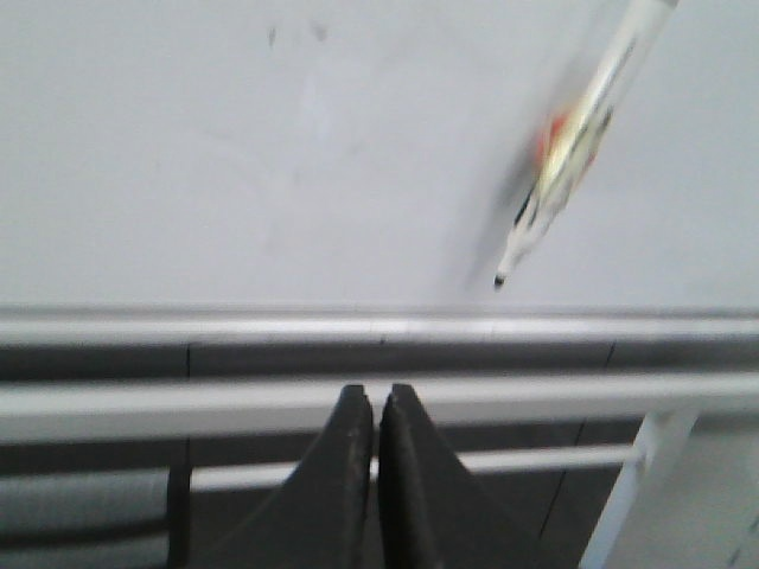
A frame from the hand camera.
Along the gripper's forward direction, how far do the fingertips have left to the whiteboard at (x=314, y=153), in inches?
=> Roughly 5.9 inches.
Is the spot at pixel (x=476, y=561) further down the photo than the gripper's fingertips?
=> Yes.
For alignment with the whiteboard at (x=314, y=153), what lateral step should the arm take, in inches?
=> 1.0 inches to the left to line up with the whiteboard at (x=314, y=153).
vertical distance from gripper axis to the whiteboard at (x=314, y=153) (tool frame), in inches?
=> Move 1.1 inches up.
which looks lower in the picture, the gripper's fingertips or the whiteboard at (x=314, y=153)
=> The gripper's fingertips are lower in the picture.
